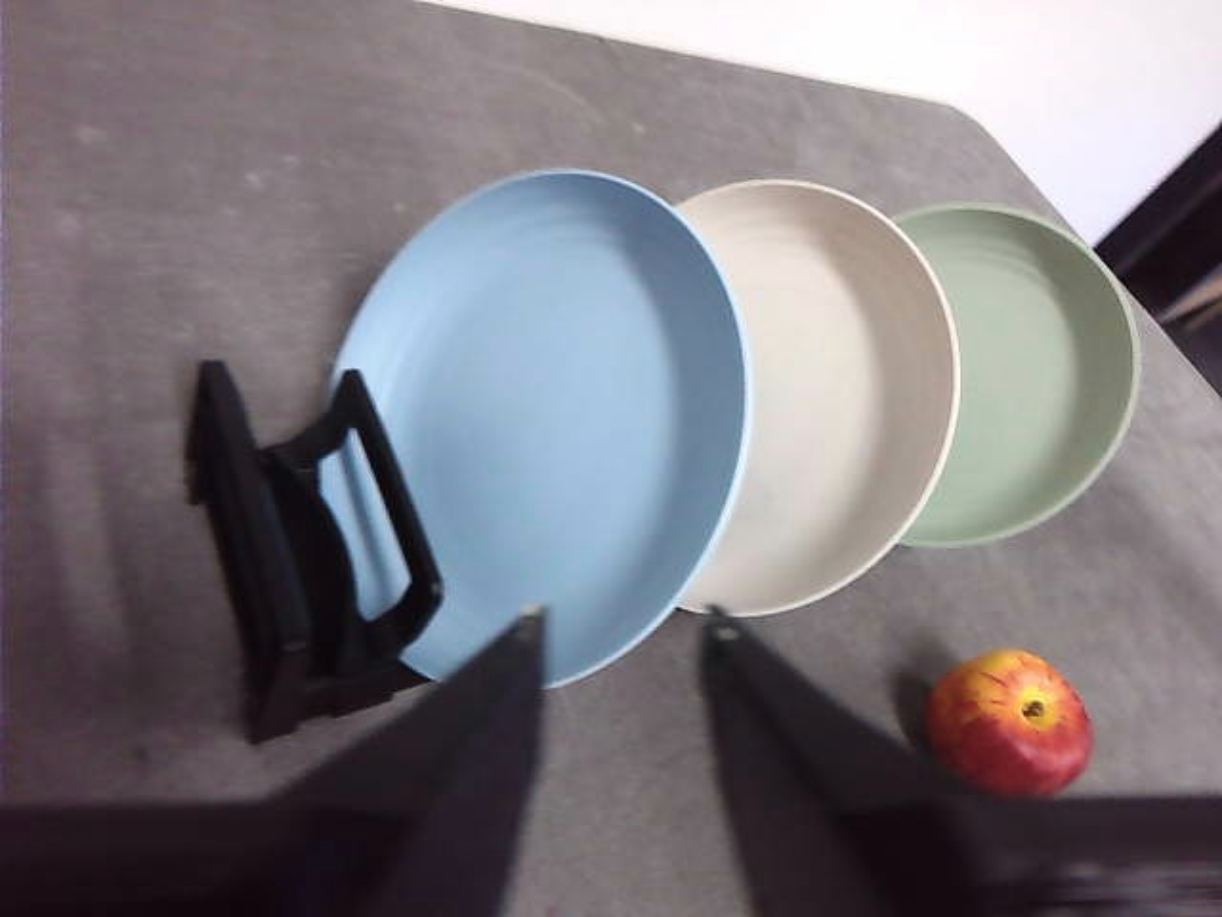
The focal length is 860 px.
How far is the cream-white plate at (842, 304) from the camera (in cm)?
38.1
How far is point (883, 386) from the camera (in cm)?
38.0
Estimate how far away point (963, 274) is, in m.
0.513
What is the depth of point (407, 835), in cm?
6.5
